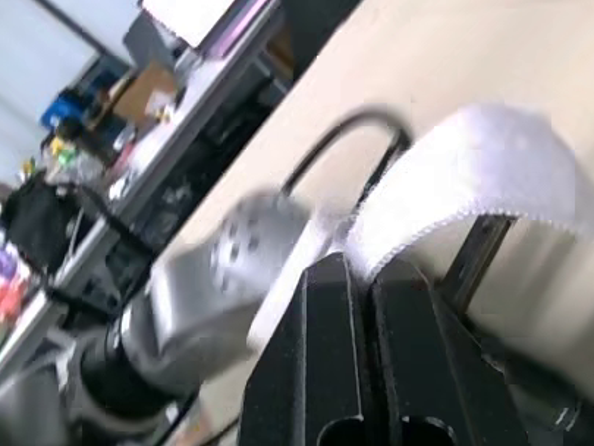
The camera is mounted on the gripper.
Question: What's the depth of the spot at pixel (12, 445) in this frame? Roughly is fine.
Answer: 33 centimetres

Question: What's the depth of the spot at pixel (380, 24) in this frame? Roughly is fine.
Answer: 60 centimetres

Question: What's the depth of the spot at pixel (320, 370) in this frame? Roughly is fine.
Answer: 6 centimetres

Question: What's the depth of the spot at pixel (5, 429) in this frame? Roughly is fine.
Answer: 33 centimetres

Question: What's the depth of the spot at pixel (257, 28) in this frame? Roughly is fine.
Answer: 127 centimetres

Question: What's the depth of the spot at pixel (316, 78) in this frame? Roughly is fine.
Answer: 65 centimetres

